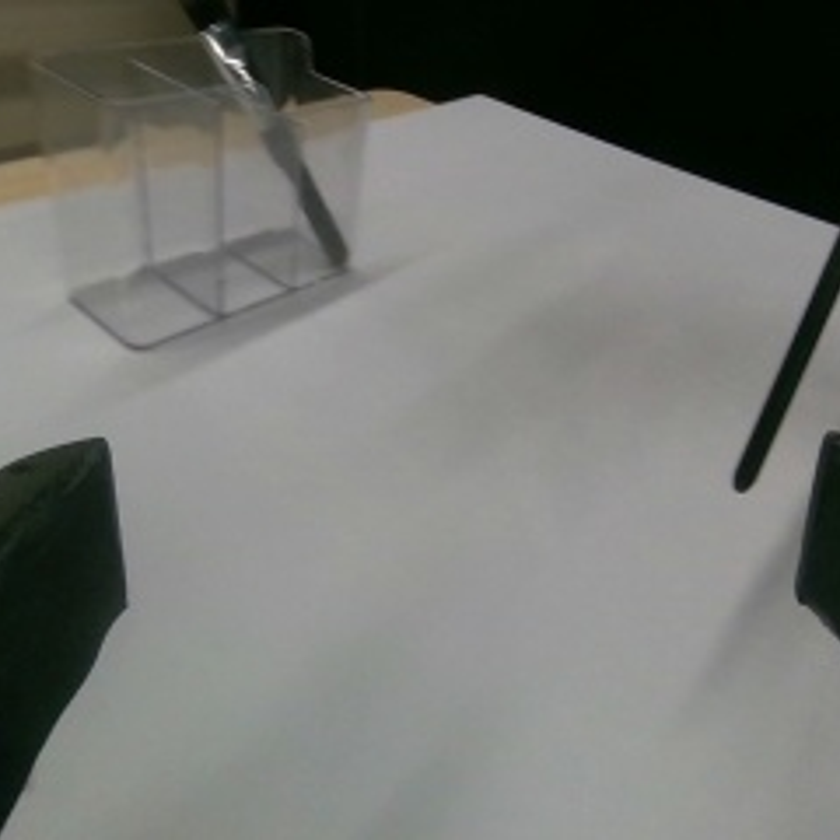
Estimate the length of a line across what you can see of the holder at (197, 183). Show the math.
Actual span ≈ 13.2 cm
Edges: (56, 206), (362, 167)
Span in the image = √((362 − 56)² + (206 − 167)²) = 308 px
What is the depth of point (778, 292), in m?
0.421
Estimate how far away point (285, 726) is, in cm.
19.4
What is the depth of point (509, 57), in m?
1.132
